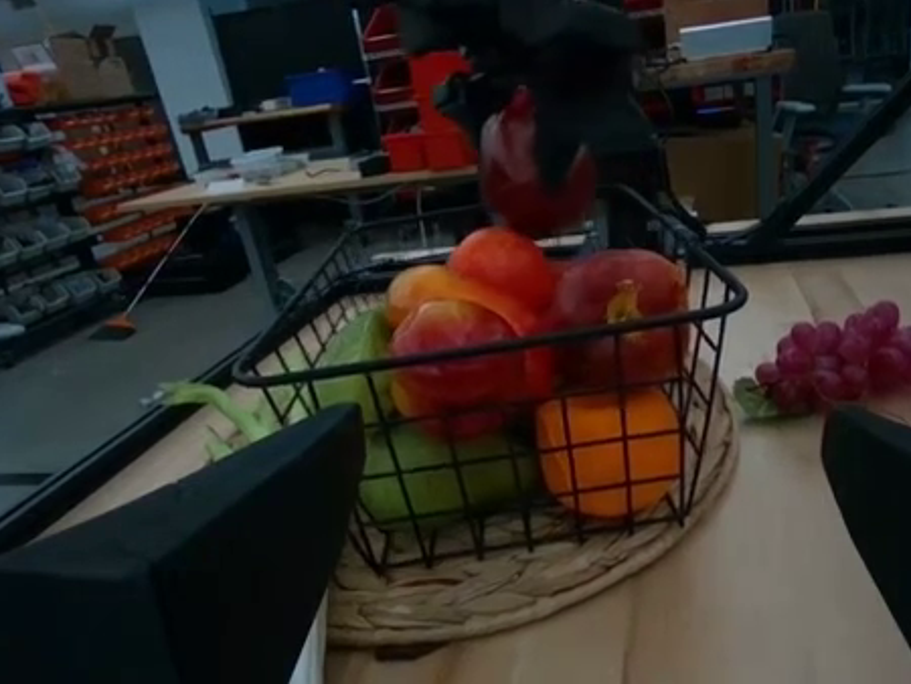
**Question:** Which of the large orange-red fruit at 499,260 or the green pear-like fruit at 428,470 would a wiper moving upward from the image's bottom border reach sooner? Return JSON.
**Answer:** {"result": "the green pear-like fruit"}

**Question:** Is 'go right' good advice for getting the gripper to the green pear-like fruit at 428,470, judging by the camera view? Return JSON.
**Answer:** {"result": "no"}

